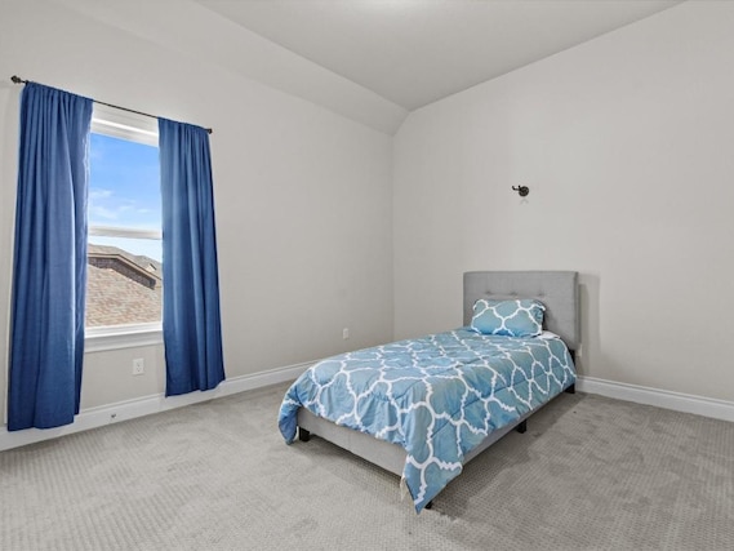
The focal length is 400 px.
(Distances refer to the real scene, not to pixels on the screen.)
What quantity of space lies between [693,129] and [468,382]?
255cm

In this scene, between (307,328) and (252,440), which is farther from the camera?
(307,328)

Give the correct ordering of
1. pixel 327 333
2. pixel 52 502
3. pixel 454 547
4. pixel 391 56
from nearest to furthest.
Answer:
1. pixel 454 547
2. pixel 52 502
3. pixel 391 56
4. pixel 327 333

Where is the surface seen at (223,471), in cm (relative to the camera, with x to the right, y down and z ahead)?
(-76, 104, 215)

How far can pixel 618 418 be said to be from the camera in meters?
2.71

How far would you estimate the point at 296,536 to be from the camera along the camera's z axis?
1.62 meters

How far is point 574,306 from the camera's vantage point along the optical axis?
3.23 m

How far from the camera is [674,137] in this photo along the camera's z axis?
9.39 ft

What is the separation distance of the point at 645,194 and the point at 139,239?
392 cm

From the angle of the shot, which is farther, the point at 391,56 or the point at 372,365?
the point at 391,56

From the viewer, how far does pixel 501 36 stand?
3240 millimetres

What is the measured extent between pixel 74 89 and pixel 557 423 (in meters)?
3.93

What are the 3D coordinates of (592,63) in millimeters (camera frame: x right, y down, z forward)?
(1908, -1785, 3270)

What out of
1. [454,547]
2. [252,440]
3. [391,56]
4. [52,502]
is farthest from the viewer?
[391,56]

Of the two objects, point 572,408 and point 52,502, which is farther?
point 572,408

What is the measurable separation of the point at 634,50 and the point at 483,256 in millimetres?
2066

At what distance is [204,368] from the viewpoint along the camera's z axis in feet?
10.5

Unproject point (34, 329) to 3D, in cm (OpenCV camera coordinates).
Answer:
(-199, 32, 247)

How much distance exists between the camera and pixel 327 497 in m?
1.87

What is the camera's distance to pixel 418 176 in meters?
4.63

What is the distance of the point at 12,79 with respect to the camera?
2.45 metres

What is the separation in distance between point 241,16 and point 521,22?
2.15 metres

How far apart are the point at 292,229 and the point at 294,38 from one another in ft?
5.35
